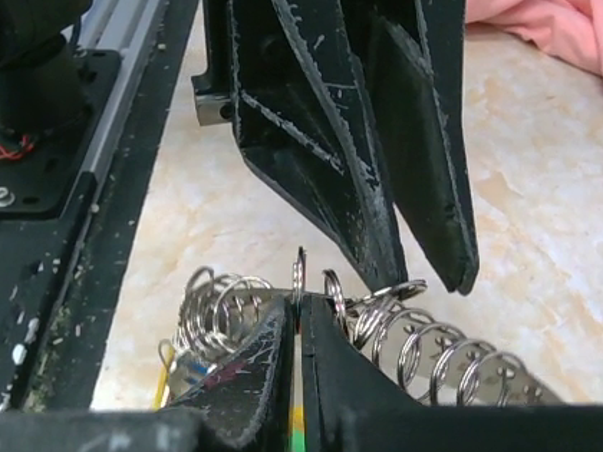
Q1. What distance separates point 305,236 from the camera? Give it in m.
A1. The depth is 0.362 metres.

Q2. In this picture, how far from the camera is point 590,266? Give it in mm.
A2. I'd estimate 343 millimetres.

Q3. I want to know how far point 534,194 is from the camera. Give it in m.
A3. That's 0.388 metres.

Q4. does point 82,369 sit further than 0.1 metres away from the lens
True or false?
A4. True

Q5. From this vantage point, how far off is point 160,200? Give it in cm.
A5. Approximately 38.6 centimetres.

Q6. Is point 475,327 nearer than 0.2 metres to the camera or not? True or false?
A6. False

